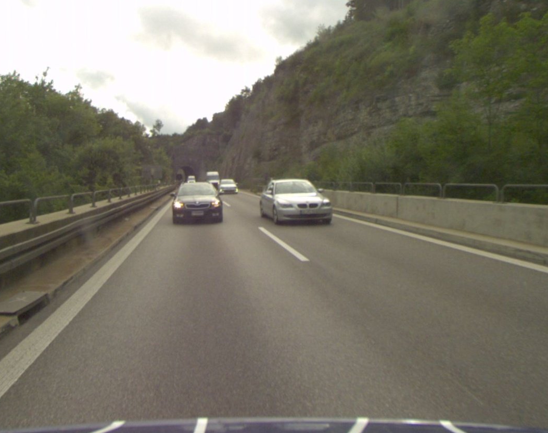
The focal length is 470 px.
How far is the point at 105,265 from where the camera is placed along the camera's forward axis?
8.96m

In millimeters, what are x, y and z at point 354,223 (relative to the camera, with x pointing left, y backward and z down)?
(-2575, -16634, 204)

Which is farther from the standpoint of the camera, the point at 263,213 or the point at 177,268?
the point at 263,213

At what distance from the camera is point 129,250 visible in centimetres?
1097

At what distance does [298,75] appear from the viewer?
7911 centimetres

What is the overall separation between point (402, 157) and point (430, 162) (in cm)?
170

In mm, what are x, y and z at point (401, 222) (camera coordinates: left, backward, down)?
(-3774, -15360, 140)

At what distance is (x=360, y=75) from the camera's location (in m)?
61.2

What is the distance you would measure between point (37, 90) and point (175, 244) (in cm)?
4428

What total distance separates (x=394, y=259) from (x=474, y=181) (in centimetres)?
1762

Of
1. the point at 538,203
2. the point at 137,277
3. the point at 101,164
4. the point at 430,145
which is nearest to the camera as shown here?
the point at 137,277

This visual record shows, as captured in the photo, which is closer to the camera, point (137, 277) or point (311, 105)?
point (137, 277)

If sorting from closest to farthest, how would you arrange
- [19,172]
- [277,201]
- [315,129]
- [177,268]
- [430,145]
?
[177,268] < [277,201] < [430,145] < [19,172] < [315,129]

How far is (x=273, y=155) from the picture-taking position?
77886mm

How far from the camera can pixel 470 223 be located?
1176cm

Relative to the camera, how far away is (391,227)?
47.7 ft

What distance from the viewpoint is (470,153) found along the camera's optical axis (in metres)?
30.7

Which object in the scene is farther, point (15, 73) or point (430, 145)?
point (15, 73)

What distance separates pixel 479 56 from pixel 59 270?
76.4 ft

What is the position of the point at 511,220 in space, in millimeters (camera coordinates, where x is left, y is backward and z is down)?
(-4641, -10362, 46)

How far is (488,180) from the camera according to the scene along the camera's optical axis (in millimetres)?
25535

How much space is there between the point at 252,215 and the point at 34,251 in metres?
14.0

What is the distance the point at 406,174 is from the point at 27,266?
25.6 metres
